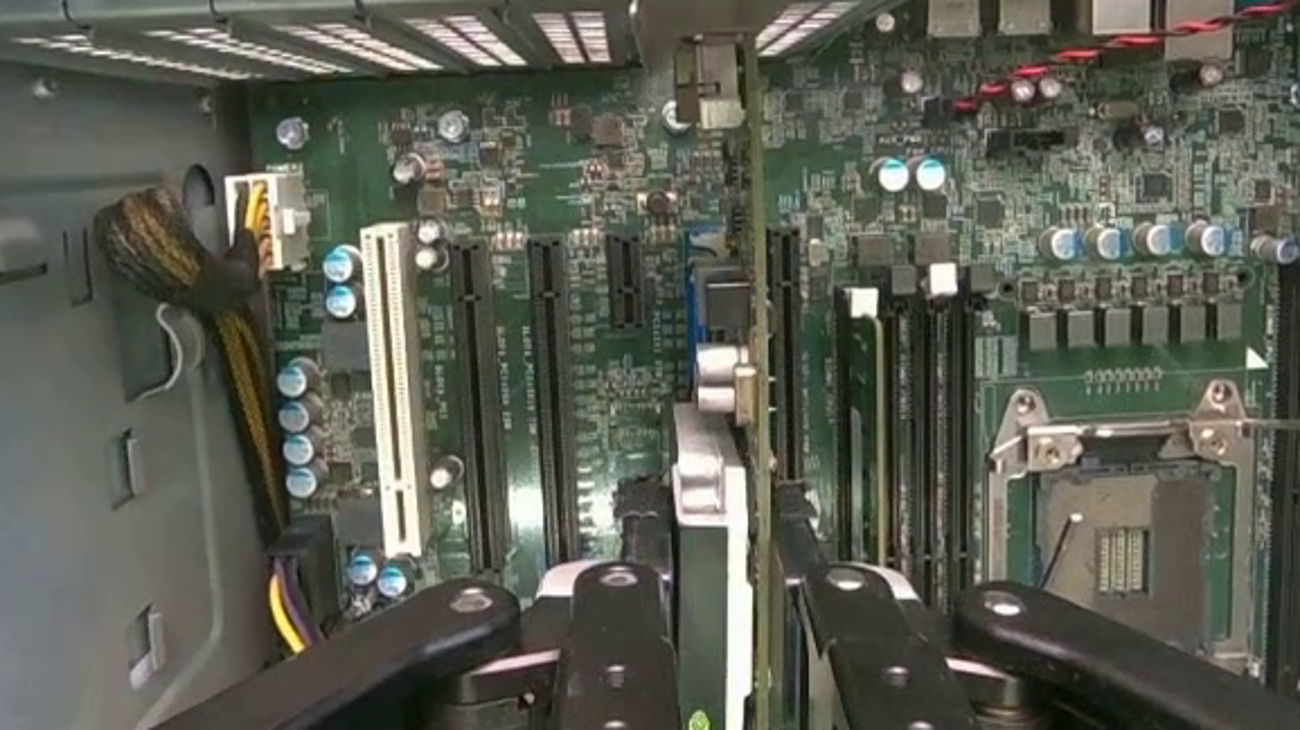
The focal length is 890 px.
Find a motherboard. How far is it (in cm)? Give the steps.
Location: (1028, 368)
Endpoints: (274, 340), (1291, 334)
Size in pixels = sqrt((1291 - 274)^2 + (340 - 334)^2) = 1017 px
True size ≈ 27.8 cm
Depth = focal length * true size / size in pixels = 890 * 27.8 / 1017 = 24.3 cm
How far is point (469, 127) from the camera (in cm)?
23.1
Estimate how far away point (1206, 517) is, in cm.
24.6
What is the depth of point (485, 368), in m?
0.235
